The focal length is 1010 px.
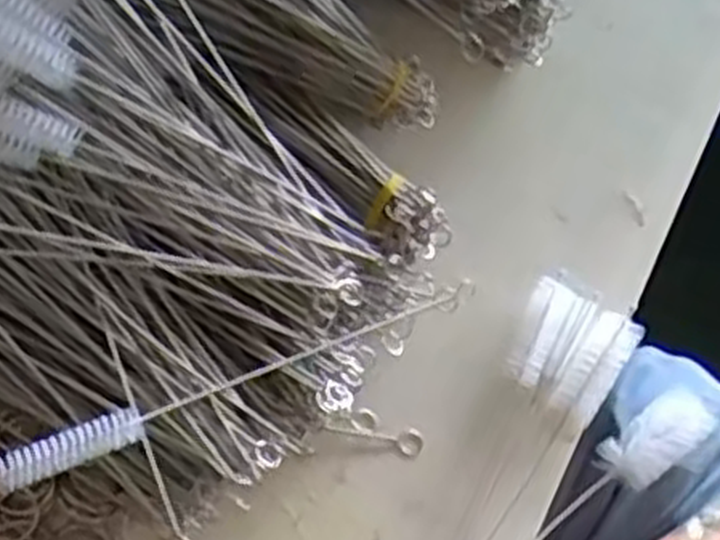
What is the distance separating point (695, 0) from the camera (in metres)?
0.50

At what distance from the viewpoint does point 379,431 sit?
1.337 ft

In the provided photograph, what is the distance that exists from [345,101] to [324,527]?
0.18 meters

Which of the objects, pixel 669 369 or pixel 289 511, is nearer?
pixel 289 511

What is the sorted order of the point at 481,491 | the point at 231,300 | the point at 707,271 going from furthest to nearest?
the point at 707,271
the point at 481,491
the point at 231,300

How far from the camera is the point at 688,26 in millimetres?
499

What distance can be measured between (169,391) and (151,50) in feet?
0.39

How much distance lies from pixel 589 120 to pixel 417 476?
188 mm

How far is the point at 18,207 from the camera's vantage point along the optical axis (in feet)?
1.07

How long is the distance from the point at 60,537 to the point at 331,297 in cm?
13.6

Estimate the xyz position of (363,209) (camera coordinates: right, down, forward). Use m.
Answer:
(0.001, -0.025, 0.413)

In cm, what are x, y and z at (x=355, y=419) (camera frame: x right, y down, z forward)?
(-0.2, 6.1, 41.1)

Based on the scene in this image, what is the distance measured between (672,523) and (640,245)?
12.9cm

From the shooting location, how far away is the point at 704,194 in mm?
1195

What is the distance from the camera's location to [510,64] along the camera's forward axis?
1.549ft

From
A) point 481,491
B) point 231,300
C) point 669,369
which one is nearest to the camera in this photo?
point 231,300

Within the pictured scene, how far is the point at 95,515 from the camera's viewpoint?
37.3cm

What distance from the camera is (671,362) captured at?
20.88 inches

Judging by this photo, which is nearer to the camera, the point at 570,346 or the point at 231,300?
the point at 231,300

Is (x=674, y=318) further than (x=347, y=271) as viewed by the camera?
Yes

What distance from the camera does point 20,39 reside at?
29.8 cm

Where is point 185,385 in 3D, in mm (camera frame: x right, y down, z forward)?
(-63, 41, 357)

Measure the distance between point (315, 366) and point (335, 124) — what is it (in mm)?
108
